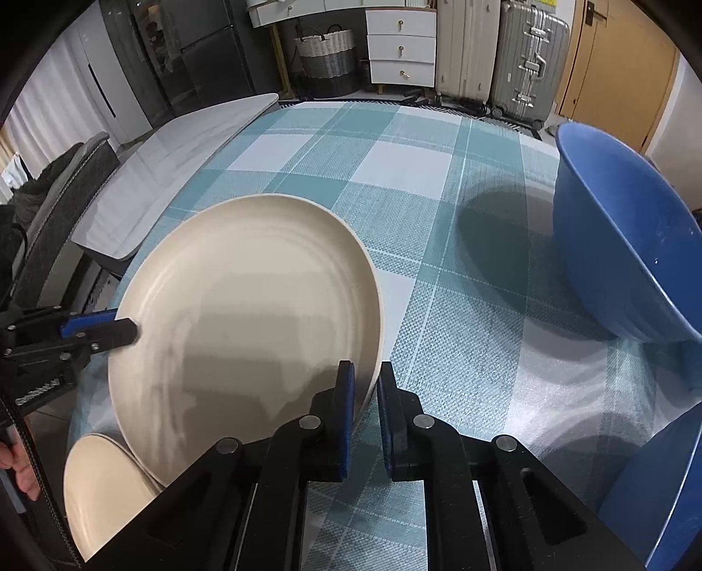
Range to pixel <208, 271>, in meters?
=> 0.168 meters.
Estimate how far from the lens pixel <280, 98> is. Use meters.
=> 1.324 meters.
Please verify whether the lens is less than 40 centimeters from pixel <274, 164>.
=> Yes.
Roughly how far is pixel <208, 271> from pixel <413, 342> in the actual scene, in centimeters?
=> 14.7 centimeters.
